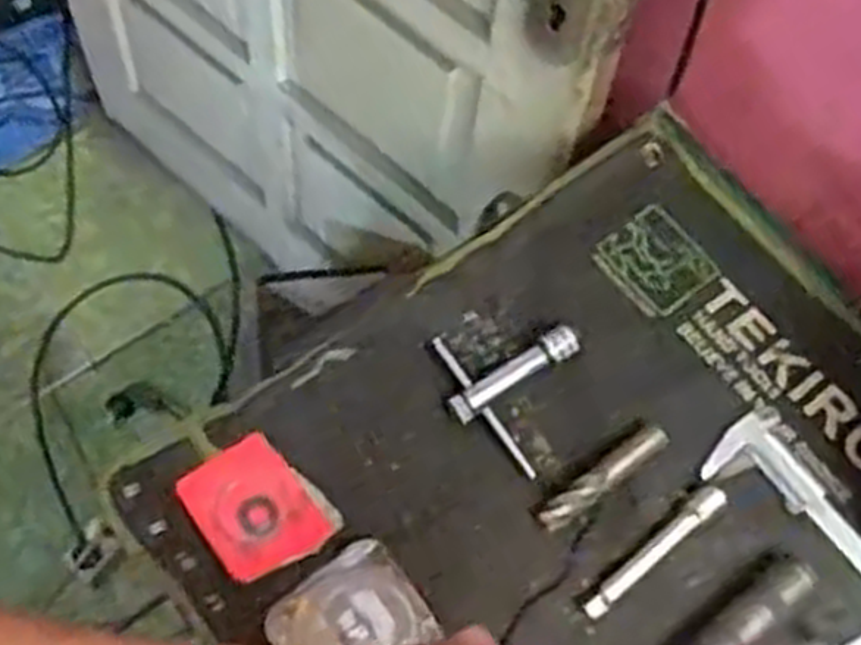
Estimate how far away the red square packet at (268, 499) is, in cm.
77.4
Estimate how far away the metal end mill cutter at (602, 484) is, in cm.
79.1
